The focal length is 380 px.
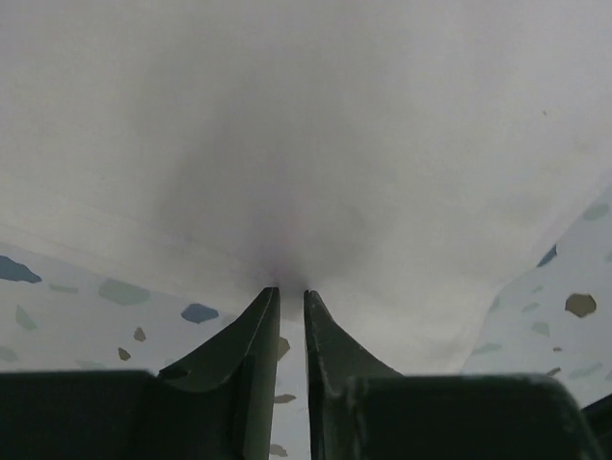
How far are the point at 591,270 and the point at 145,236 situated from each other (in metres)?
0.186

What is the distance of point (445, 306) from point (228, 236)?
0.101m

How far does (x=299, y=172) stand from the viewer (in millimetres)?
126

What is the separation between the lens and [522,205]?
14.0cm

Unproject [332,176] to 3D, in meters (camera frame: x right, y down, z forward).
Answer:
(0.009, -0.018, 0.128)

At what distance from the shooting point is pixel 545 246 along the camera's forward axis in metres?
0.152

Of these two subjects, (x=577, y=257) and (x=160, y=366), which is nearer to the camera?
(x=577, y=257)

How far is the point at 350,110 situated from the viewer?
11.6cm

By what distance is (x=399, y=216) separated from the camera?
0.139m

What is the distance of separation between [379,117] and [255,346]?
78mm

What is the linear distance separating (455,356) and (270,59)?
16.5 centimetres

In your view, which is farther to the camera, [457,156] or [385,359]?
[385,359]

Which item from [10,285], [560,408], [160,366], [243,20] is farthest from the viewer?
[160,366]

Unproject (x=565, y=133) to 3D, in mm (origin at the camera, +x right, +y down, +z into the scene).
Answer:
(87, -32, 124)

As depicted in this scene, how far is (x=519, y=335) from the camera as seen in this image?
0.183 metres

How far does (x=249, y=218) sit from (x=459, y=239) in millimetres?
82

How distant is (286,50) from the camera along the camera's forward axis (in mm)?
105

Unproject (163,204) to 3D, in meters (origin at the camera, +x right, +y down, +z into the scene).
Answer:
(-0.049, -0.009, 0.130)

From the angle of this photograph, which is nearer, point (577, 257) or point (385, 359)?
point (577, 257)

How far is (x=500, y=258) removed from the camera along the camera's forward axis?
0.505ft

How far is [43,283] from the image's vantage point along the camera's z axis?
0.147m

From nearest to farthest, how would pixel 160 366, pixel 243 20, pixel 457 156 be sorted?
pixel 243 20, pixel 457 156, pixel 160 366

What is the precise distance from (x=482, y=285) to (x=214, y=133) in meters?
0.127
